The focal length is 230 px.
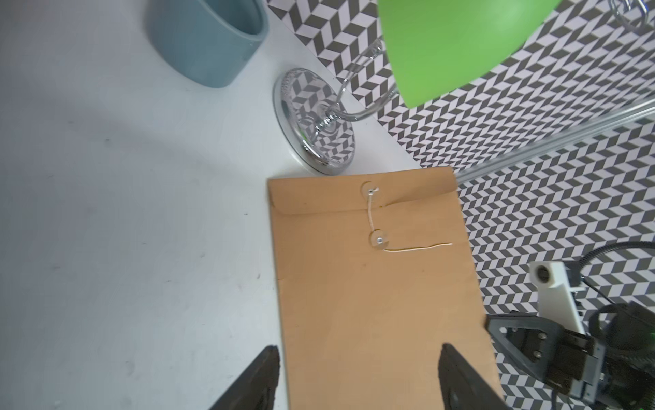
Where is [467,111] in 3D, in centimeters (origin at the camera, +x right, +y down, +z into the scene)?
(31.0, -24.4, 57.1)

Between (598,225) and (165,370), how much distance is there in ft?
2.93

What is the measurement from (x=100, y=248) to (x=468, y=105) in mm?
672

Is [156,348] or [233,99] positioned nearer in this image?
[156,348]

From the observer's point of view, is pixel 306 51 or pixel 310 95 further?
pixel 306 51

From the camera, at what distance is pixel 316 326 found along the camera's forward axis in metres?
0.25

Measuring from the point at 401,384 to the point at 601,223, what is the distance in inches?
27.54

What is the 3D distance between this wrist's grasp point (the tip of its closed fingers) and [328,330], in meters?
0.17

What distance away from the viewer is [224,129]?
0.25 meters

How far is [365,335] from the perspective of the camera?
0.25 metres

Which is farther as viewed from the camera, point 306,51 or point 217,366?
point 306,51

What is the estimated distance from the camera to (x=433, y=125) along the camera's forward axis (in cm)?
61.1

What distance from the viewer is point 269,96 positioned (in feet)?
1.04

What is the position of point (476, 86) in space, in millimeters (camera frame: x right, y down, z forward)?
(298, -270, 510)

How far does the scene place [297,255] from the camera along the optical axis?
261 mm

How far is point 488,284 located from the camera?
0.75 meters

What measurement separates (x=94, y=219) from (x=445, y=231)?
0.32 m

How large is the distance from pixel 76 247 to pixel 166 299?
0.202 feet

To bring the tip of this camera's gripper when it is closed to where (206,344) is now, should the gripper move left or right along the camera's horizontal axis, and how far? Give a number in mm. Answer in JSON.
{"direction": "left", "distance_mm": 112}

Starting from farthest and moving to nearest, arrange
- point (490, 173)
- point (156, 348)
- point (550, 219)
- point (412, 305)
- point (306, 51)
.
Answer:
1. point (490, 173)
2. point (550, 219)
3. point (306, 51)
4. point (412, 305)
5. point (156, 348)

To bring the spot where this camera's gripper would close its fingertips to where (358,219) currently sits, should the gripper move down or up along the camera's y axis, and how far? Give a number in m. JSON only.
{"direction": "up", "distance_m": 0.046}

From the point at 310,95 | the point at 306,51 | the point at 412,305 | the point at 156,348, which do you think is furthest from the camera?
the point at 306,51

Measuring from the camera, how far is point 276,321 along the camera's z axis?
238 millimetres

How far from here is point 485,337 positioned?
0.881 feet

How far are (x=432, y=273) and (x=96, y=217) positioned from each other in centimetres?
30.6

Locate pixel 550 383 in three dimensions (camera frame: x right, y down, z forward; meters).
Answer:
(0.233, 0.176, 0.256)

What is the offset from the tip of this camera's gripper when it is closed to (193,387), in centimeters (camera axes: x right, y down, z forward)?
(-11.4, 7.2, 7.9)
